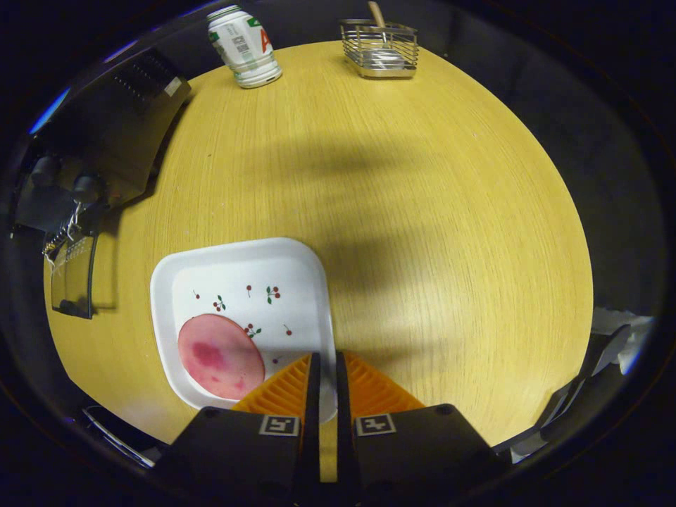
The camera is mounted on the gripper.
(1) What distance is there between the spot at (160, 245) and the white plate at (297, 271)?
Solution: 15.1cm
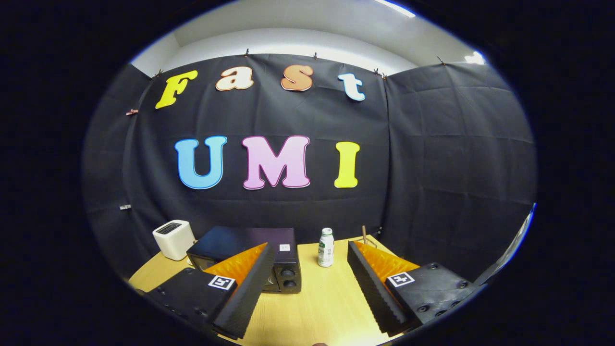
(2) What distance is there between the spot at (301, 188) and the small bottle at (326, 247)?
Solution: 44.6cm
